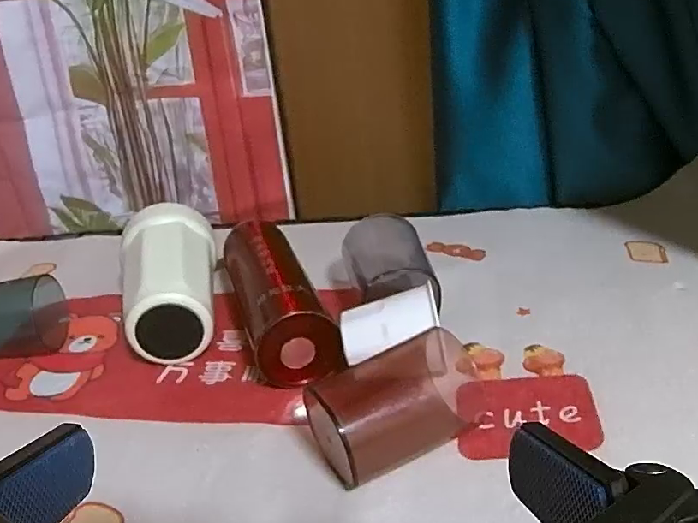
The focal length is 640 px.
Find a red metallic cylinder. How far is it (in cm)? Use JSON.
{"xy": [295, 341], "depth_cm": 45.2}
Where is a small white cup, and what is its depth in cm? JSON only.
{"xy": [376, 326], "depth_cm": 43.3}
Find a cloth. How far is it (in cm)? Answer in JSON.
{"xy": [633, 13], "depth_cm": 47.4}
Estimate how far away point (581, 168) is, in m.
0.635
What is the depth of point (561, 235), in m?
0.613
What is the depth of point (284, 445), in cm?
41.0
